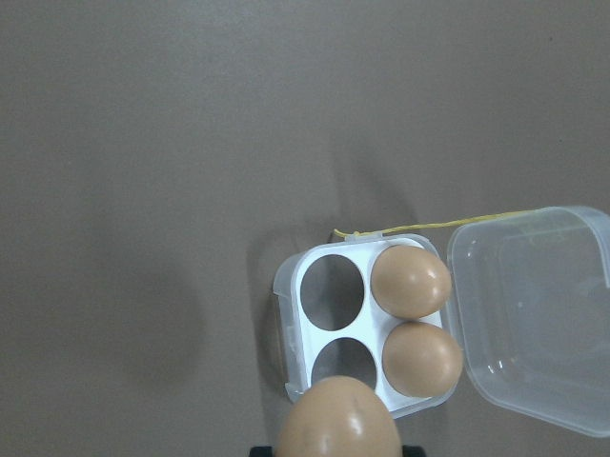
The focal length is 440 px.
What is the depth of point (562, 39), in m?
0.416
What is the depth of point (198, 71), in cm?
26.7
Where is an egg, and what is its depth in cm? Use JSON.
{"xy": [339, 419], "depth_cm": 14.2}
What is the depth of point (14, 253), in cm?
21.7
